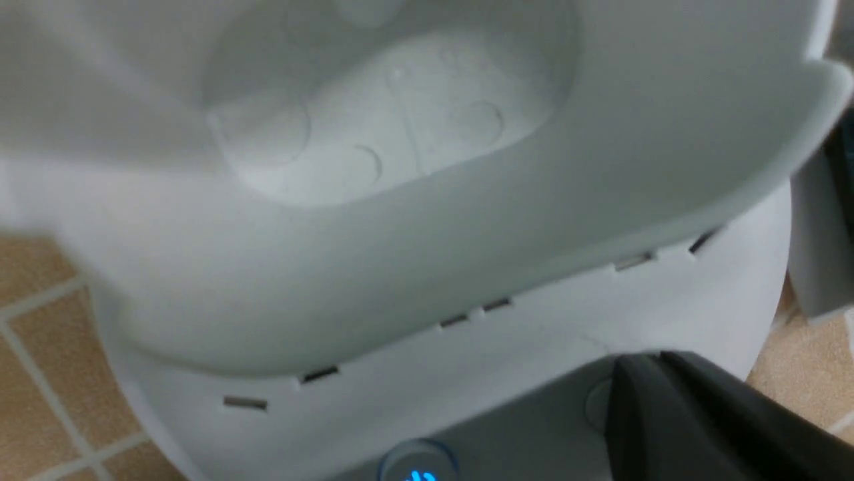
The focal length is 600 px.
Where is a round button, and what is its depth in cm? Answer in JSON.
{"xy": [596, 402], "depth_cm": 11.9}
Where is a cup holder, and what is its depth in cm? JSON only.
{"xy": [399, 133], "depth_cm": 10.3}
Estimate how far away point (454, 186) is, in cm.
10.1
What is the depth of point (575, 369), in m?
0.118
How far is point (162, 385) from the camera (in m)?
0.107
